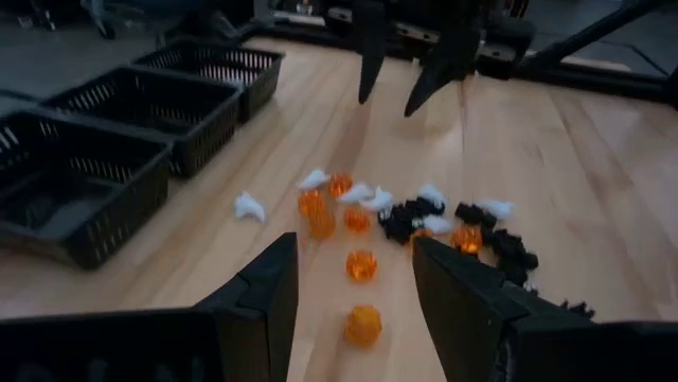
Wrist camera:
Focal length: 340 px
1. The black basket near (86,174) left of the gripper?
yes
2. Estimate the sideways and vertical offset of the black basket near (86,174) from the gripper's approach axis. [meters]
It's 0.244 meters to the left and 0.034 meters down in the gripper's frame.
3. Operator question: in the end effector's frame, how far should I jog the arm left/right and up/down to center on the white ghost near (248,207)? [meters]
Aligning the claw with the white ghost near (248,207) in gripper coordinates takes 0.088 meters to the left and 0.052 meters down.
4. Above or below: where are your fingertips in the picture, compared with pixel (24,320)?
In the picture, the fingertips are above pixel (24,320).
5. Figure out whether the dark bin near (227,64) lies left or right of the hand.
Left, I think.
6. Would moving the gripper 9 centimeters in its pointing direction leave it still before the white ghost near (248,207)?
yes
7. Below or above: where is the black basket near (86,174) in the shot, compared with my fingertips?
In the shot, the black basket near (86,174) is above the fingertips.
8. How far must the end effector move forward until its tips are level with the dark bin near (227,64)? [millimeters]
Looks like 391 millimeters.
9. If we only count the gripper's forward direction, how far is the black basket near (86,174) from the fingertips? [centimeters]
Estimated 20.0 centimeters.
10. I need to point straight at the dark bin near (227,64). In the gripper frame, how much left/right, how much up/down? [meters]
Aligning the claw with the dark bin near (227,64) in the gripper's own frame takes 0.164 meters to the left and 0.063 meters up.
